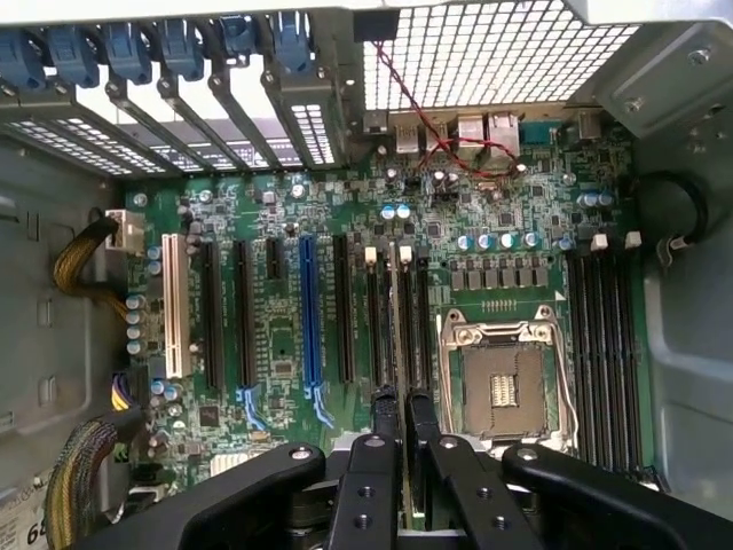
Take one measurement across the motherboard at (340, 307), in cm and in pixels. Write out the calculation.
Real size ≈ 31.5 cm
Opposite edges: (128, 319), (641, 292)
Size in pixels = √((641 − 128)² + (319 − 292)²) = 514 px
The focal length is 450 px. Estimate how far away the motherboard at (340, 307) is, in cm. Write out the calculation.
Depth = focal length × real size / size in pixels = 450 × 31.5 / 514 = 27.6 cm
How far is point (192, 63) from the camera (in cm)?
16.5
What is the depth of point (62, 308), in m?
0.233
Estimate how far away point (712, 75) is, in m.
0.171
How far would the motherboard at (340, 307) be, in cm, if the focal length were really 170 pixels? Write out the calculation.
Depth = focal length × real size / size in pixels = 170 × 31.5 / 514 = 10.4 cm
